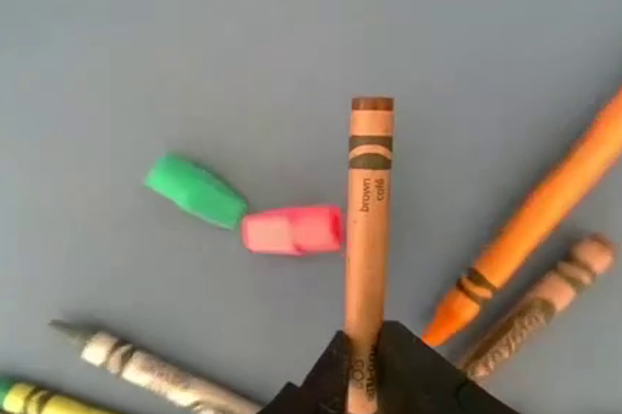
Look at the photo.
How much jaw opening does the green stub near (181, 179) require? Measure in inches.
Maybe 0.4 inches.
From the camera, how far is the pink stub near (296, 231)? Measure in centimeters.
Depth: 11.5 centimeters.
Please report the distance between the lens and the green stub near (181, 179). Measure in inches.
4.4 inches.
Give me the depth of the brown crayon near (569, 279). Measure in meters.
I'd say 0.114 meters.
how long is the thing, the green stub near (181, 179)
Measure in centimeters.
I'd put the green stub near (181, 179) at 2.4 centimeters.
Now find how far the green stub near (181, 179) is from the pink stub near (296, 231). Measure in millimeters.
My estimate is 30 millimeters.
